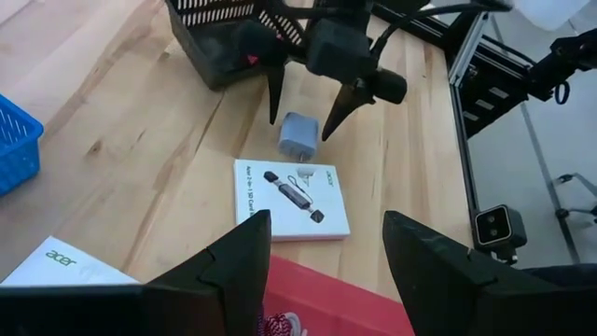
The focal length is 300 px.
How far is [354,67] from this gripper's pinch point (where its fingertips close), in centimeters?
18.9

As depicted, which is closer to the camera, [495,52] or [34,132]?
[34,132]

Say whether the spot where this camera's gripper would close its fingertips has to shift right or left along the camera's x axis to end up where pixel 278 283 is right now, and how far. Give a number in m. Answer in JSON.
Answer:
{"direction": "left", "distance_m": 0.031}

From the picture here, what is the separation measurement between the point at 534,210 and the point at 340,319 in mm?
2118

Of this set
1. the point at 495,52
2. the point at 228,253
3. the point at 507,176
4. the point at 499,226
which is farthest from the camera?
the point at 507,176

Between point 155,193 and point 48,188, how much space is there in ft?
0.27

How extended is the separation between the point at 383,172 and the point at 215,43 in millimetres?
278

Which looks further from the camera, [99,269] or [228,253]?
[99,269]

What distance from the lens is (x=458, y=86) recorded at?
583 mm

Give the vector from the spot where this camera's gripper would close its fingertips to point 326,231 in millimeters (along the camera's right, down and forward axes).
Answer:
(16, 43, 197)

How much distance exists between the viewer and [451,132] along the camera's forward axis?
498 mm

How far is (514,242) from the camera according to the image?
0.35m

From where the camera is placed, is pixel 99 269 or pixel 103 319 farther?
pixel 99 269

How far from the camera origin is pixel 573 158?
2336 millimetres

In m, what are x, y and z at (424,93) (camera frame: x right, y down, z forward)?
(0.217, -0.135, 0.527)

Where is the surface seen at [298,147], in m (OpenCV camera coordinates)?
(-0.002, -0.026, 0.342)

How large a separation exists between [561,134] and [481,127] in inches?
94.48

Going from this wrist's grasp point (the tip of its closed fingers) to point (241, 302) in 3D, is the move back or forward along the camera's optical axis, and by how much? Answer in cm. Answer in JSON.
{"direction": "back", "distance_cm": 4.0}

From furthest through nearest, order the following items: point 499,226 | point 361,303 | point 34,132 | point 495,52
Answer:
1. point 495,52
2. point 499,226
3. point 361,303
4. point 34,132

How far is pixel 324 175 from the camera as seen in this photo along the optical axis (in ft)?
1.12

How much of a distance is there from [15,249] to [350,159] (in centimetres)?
33.0

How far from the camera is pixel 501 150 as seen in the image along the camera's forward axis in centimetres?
204.8

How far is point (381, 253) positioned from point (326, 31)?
234mm

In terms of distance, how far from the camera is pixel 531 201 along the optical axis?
6.198 feet

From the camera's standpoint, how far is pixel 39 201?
0.799 ft

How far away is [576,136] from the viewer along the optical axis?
8.337 feet

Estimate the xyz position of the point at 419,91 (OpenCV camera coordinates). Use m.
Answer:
(0.206, -0.138, 0.525)
